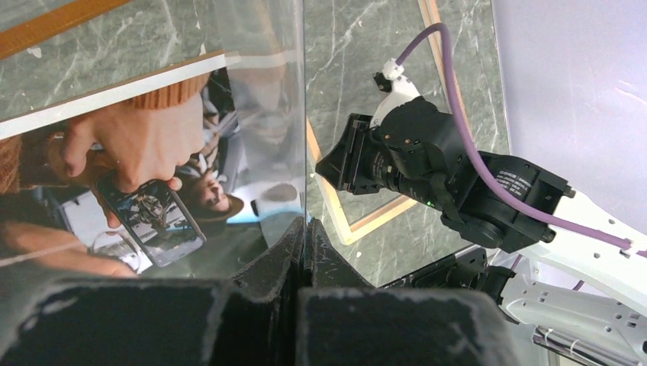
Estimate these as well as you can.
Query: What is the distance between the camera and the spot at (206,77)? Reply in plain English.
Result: Measured from the camera, the spot at (206,77) is 0.435 m away.
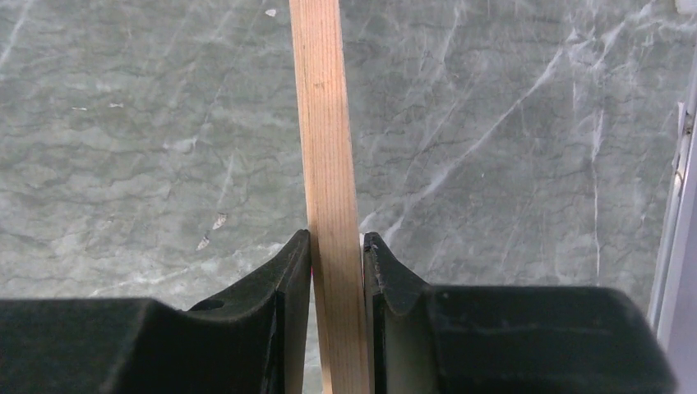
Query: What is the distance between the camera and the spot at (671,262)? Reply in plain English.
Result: Measured from the camera, the spot at (671,262) is 0.233 m away.
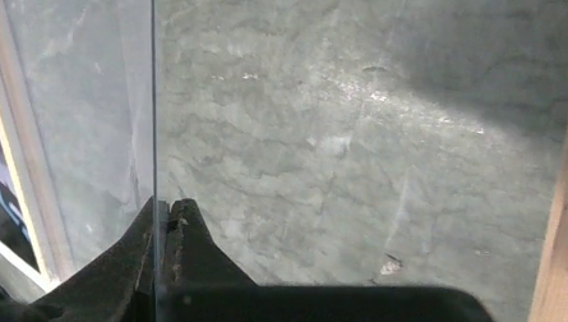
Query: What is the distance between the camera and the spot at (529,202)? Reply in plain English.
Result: Measured from the camera, the spot at (529,202) is 0.151 m away.
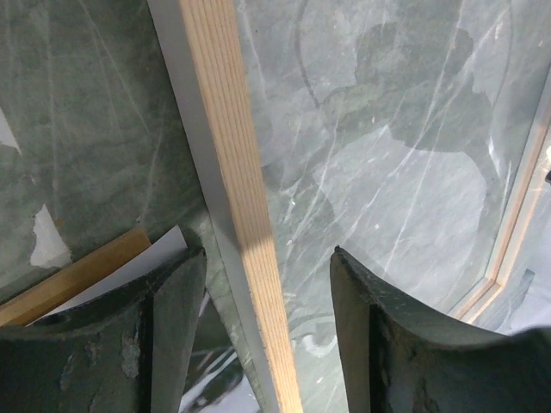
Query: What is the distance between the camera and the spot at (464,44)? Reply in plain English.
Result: Measured from the camera, the spot at (464,44) is 0.208 m away.
